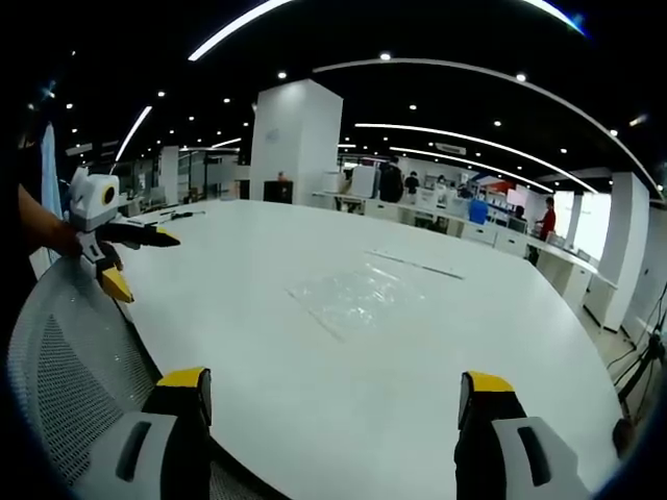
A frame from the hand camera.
Question: In this image, is point column 315, row 384 over 8.8 cm away from the camera? True or false?
Answer: True.

Question: Where along the depth axis is point column 247, row 269, counting from the camera?
Answer: 46.3 cm.

Question: Which is farther away in this picture, point column 302, row 372 or point column 469, row 275?
Answer: Point column 469, row 275.

Question: Figure out whether point column 450, row 266 or point column 296, row 192 is nearer the camera.
Answer: Point column 450, row 266.

Question: Range to point column 320, row 252?
Answer: 60.4 cm.

Question: Determine the distance from point column 302, row 372 to point column 296, row 192.
Answer: 280.4 cm.

Question: how far is it point column 450, row 266 to point column 320, row 252
Answer: 39.4 cm.

